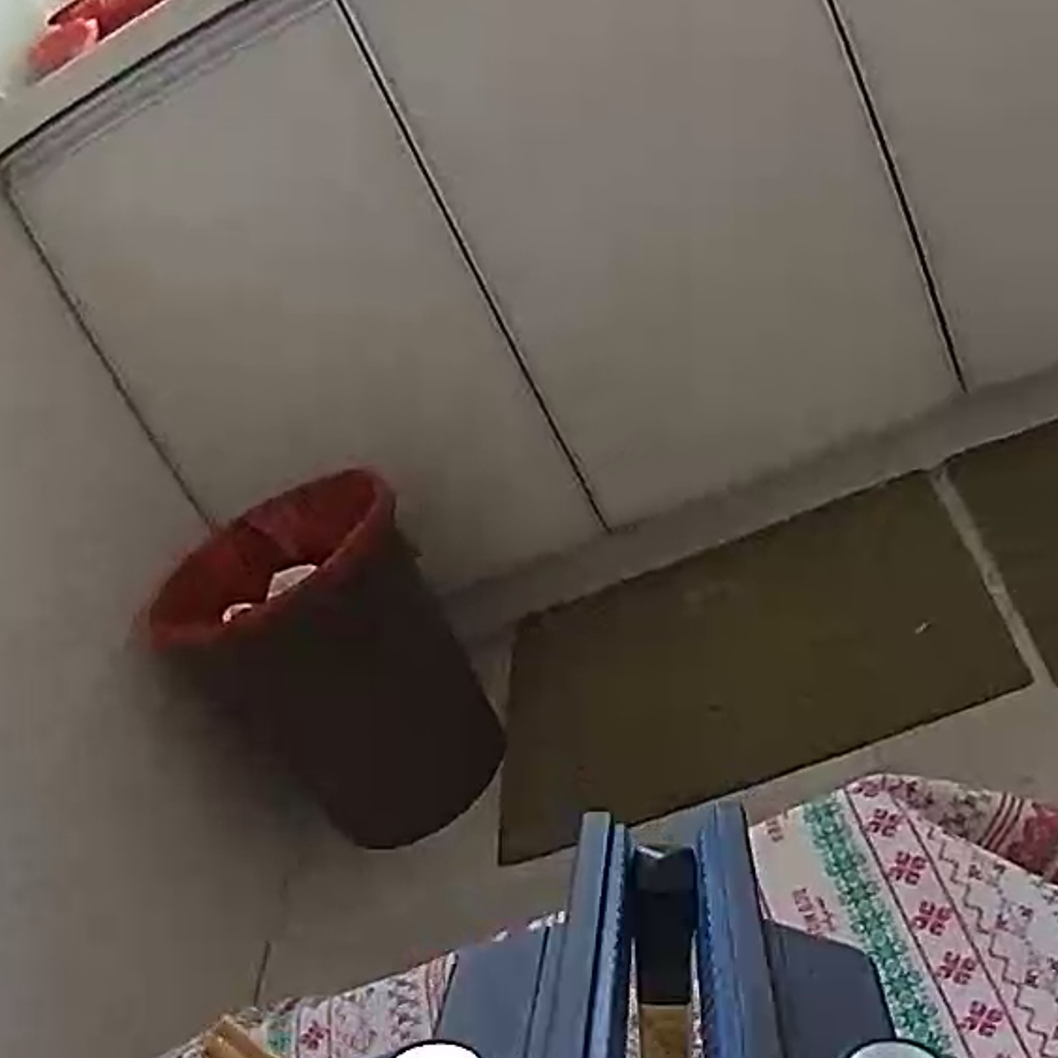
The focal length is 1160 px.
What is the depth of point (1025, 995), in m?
0.432
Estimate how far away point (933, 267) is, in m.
1.090
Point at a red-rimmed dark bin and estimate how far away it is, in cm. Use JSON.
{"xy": [344, 677], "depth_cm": 98.6}
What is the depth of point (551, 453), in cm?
118.4
